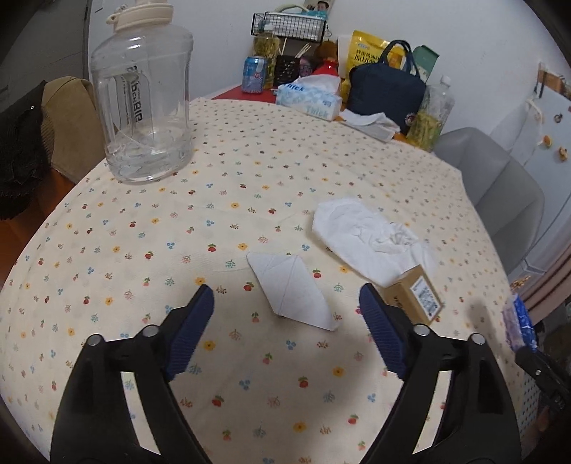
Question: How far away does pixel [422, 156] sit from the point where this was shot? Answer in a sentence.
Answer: I'd say 43.0 centimetres.

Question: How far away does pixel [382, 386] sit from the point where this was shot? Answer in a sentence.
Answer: I'd say 11.8 centimetres.

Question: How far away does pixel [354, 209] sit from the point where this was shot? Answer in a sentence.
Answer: I'd say 20.4 centimetres.

